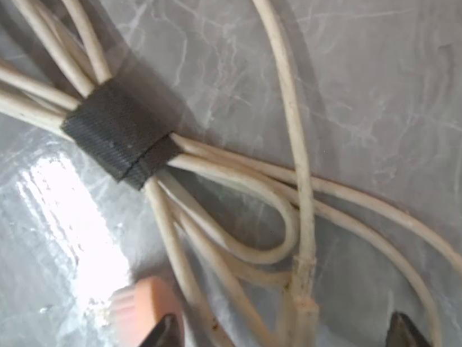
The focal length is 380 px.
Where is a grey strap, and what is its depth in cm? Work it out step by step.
Pixel: (120, 131)
Edge pixels: (84, 99), (160, 169)
Span in the image = √((160 − 84)² + (169 − 99)²) = 103 px
Real span ≈ 2.7 cm
Distance = focal length × real span / span in the image = 380 × 2.7 / 103 = 10.0 cm
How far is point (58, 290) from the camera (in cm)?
11.7
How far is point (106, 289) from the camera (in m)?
0.118
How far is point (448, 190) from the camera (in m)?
0.124
